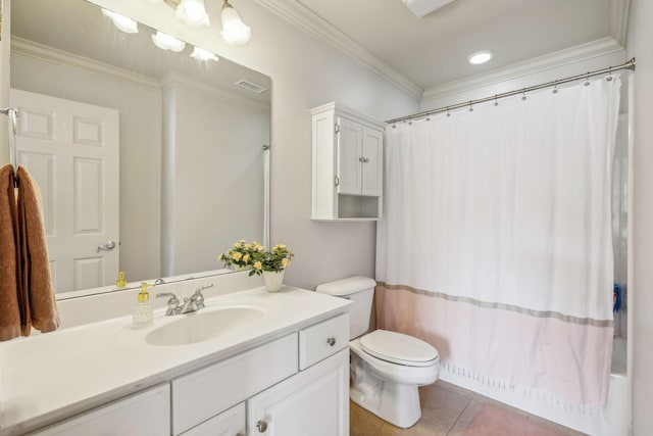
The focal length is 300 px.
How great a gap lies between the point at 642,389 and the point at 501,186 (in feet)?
3.62

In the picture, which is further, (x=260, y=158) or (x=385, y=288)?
(x=385, y=288)

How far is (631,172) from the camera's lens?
139 centimetres

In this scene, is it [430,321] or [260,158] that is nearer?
[260,158]

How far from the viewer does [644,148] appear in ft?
3.64

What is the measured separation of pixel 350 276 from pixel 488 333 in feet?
3.11

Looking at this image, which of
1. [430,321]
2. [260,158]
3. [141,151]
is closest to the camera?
[141,151]

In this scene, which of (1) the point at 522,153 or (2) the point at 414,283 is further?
(2) the point at 414,283

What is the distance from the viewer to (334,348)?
130 cm

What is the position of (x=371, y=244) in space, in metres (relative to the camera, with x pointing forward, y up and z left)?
(2.43, -0.22, -0.37)

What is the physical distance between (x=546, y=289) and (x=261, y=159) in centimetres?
174

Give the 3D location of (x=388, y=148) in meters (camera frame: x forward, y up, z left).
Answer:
(2.31, 0.54, -0.48)

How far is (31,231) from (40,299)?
13 centimetres

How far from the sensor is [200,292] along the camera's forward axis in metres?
1.27

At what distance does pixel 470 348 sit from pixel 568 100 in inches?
61.5

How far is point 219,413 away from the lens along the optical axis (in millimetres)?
896

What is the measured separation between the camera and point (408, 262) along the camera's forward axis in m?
2.21

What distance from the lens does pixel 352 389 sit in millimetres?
1957

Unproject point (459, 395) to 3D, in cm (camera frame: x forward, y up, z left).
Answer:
(201, -119, -89)

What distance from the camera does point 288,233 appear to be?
1.77 meters

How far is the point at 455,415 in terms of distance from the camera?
71.8 inches

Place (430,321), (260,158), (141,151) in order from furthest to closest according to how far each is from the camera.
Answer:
1. (430,321)
2. (260,158)
3. (141,151)

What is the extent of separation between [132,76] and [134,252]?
713 millimetres
